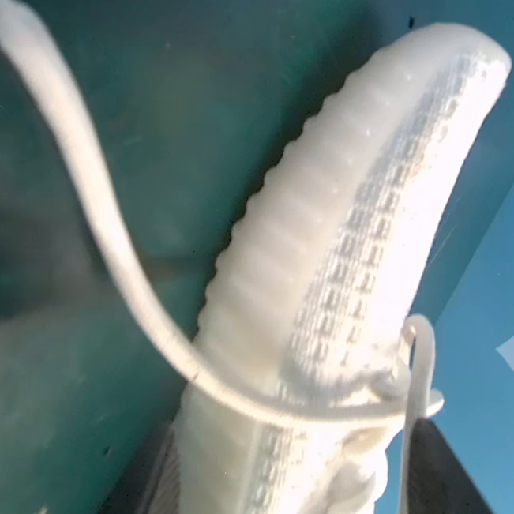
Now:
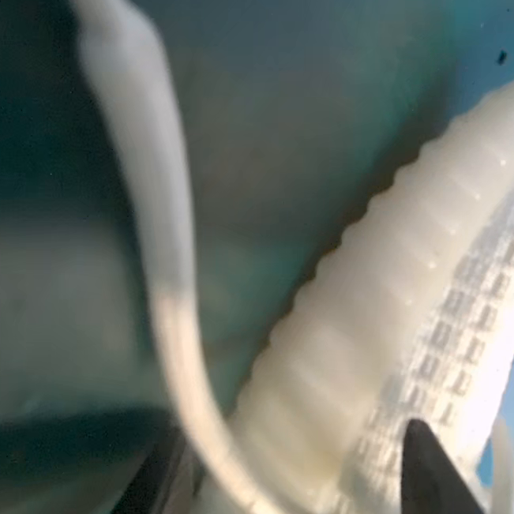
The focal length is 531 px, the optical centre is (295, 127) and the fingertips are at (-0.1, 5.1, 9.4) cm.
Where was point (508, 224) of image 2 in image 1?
[395, 153]
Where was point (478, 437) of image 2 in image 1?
[389, 327]
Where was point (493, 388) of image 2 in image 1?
[403, 288]
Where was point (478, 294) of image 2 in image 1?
[374, 210]
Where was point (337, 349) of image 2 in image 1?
[263, 264]
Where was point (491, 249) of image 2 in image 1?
[383, 174]
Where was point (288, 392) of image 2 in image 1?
[230, 302]
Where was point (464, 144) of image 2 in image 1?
[355, 92]
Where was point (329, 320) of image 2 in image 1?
[255, 242]
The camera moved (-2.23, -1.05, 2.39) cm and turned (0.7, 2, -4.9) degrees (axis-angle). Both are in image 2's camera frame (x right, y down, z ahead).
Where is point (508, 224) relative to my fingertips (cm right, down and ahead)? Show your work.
Same point in image 1: (395, 153)
Lens distortion: small
With the camera's turn undone = (395, 153) rotated by (-0.7, -2, 4.9) degrees = (373, 167)
Parallax in x = 373 − 508 = -135 px
Pixels from centre = 373 − 295 = 78 px
Depth = (focal length × move right − pixels from centre × move ahead) / parallax = (531 × (-2.23) − 78 × 2.39) / (-135) = (-1184.13 − 186.42) / (-135) = -1370.55 / (-135) = 10.2 cm
Right of the camera ≈ 4.1 cm
Down from the camera ≈ 1.7 cm
Offset = (right, down, depth) − fingertips = (4.1, 1.7, 10.2) − (-0.1, 5.1, 9.4) = (4.2, -3.4, 0.8) cm
Between the fingers? no
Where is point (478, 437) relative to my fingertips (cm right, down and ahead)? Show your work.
Same point in image 1: (389, 327)
Lens distortion: small
With the camera's turn undone = (389, 327) rotated by (-0.7, -2, 4.9) degrees = (353, 340)
Parallax in x = 353 − 478 = -125 px
Pixels from centre = 353 − 295 = 58 px
Depth = (focal length × move right − pixels from centre × move ahead) / parallax = (531 × (-2.23) − 58 × 2.39) / (-125) = (-1184.13 − 138.62) / (-125) = -1322.75 / (-125) = 10.6 cm
Right of the camera ≈ 3.7 cm
Down from the camera ≈ 5.8 cm
Offset = (right, down, depth) − fingertips = (3.7, 5.8, 10.6) − (-0.1, 5.1, 9.4) = (3.8, 0.7, 1.2) cm
Between the fingers? maybe
